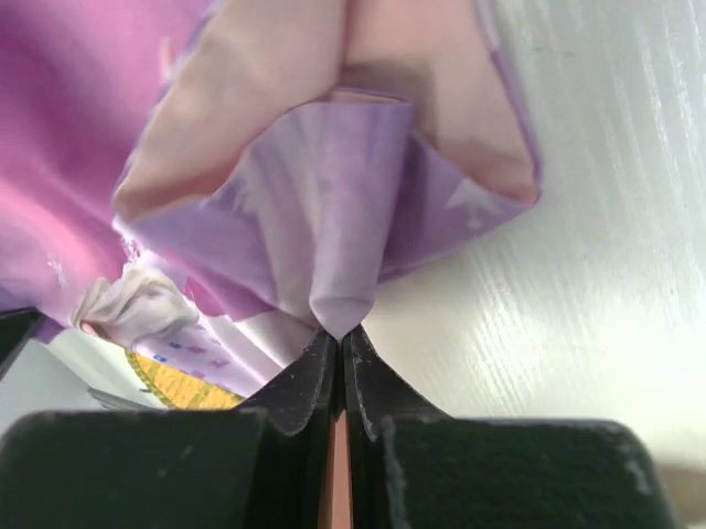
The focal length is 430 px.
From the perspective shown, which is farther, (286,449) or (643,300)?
(643,300)

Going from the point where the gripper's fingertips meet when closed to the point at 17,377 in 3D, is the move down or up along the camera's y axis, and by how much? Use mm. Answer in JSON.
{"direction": "down", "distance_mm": 168}

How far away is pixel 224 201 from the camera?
0.13 meters

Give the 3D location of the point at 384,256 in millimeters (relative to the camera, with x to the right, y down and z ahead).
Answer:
(10, -4, 136)

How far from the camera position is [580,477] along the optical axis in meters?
0.03

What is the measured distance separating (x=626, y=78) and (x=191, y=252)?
0.412 feet

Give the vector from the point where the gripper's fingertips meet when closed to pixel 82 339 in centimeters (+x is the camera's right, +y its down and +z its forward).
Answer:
(-31.2, 6.3, 35.0)

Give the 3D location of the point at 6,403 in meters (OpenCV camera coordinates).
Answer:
(-0.587, 0.230, 0.724)

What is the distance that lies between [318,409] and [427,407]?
20 millimetres

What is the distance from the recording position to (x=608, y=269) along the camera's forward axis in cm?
11.0

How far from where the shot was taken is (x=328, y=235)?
123mm

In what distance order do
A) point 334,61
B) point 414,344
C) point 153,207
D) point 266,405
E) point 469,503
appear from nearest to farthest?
point 469,503 < point 266,405 < point 334,61 < point 153,207 < point 414,344

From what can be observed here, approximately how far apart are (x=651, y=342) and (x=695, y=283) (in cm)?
2.4

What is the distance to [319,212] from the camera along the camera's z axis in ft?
0.41

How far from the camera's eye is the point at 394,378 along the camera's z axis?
0.310ft

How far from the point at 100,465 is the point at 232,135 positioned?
0.10 meters

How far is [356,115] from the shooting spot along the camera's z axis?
0.10m

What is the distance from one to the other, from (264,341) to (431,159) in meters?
0.09

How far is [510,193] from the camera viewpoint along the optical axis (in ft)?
0.35

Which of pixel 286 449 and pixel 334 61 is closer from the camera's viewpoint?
pixel 286 449

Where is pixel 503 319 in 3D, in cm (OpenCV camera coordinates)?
(4.8, 1.6, 13.8)

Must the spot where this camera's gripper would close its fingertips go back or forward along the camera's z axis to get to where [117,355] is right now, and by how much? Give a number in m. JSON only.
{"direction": "forward", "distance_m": 0.311}

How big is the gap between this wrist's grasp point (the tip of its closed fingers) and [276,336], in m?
0.03

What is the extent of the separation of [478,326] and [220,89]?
107 millimetres

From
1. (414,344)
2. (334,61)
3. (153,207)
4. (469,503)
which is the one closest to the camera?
(469,503)

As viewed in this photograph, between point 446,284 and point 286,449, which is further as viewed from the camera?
point 446,284

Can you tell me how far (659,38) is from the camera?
0.249 ft
